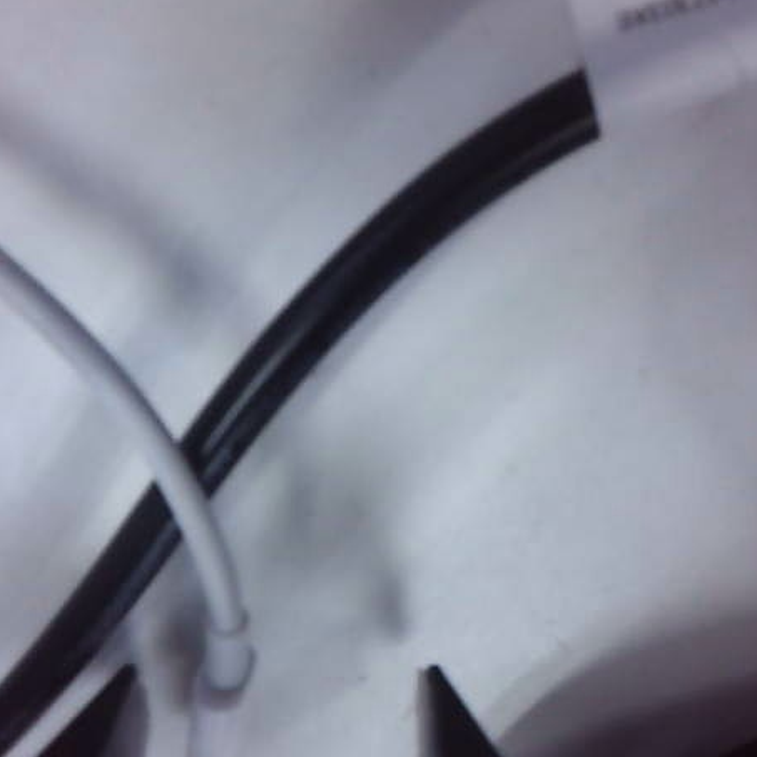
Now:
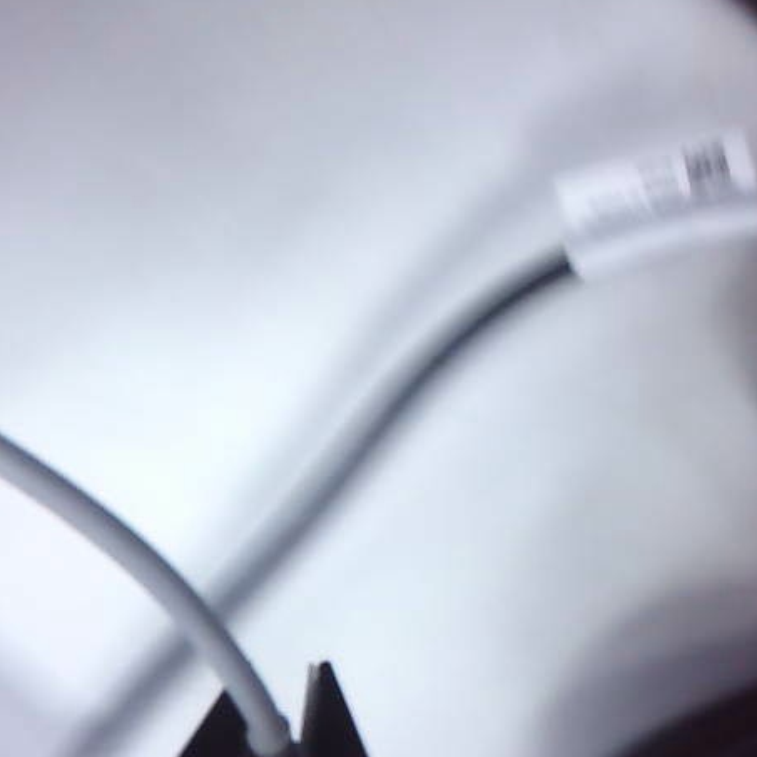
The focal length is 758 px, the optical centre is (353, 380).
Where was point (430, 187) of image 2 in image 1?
out of view
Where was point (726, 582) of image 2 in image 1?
[747, 610]
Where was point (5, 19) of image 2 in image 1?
out of view
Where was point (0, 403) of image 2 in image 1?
out of view
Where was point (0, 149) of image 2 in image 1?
out of view
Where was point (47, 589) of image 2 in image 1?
out of view
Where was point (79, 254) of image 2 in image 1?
out of view
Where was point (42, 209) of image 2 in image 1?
out of view
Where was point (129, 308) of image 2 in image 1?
out of view
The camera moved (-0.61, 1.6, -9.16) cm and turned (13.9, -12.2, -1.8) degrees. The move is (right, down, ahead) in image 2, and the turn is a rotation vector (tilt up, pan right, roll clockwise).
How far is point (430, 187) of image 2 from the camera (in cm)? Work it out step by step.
In image 1: out of view, so can't triangulate
Depth by eye ≈ 18.5 cm
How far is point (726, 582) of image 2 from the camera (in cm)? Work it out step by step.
In image 1: (747, 610)
Lens distortion: small
With the camera's turn undone = (747, 610) rotated by (-13.9, 12.2, 1.8) degrees = (1042, 913)
Parallax in y = 913 - 582 = 331 px
Pixels from centre = 913 - 380 = 533 px
Depth = (focal length × move down - pixels from centre × move ahead) / parallax = (758 × 1.6 - 533 × (-9.16)) / 331 = (1212.8 - (-4882.28)) / 331 = 6095.08 / 331 = 18.4 cm
